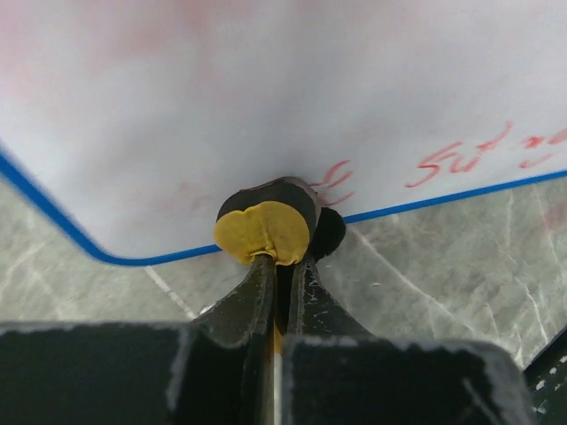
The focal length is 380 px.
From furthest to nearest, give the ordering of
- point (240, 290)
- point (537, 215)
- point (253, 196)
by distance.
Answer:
point (537, 215) → point (253, 196) → point (240, 290)

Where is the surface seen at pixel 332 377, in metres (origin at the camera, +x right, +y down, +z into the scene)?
(0.004, 0.014, 0.033)

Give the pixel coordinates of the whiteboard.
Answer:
(358, 80)

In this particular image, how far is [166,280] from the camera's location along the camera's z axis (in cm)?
16.7

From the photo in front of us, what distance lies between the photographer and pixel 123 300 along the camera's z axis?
16.5 cm

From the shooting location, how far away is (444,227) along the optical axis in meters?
0.182

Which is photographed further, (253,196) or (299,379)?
(253,196)

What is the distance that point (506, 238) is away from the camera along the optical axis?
0.186 m

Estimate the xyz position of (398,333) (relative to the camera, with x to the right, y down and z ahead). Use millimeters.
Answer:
(55, 58, 180)

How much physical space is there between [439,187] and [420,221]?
0.74 inches

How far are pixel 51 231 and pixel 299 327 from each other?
13.0 centimetres

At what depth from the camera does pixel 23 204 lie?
160 millimetres

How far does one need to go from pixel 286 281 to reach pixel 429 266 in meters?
0.096

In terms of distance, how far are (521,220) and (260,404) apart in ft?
0.572

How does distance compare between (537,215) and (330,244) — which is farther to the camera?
(537,215)

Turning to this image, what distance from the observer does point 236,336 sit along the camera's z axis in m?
0.071

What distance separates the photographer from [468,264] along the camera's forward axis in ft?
0.602

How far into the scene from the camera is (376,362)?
0.034 m

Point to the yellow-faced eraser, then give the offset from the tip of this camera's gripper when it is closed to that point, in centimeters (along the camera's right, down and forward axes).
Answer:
(265,232), offset (-0.9, -1.2, -2.1)
